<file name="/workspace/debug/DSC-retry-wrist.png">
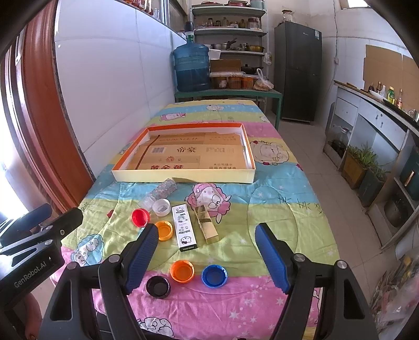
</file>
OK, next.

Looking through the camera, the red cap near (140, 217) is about 9.5 inches away.
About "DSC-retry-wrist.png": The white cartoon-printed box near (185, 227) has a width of 1.0 inches.
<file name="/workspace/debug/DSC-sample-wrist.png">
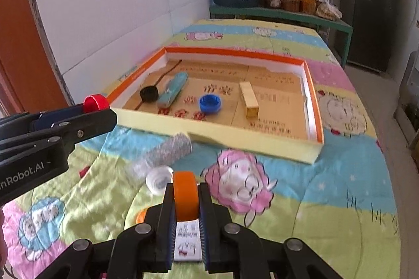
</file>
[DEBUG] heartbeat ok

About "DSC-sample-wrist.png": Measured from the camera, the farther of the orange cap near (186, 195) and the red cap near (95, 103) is the red cap.
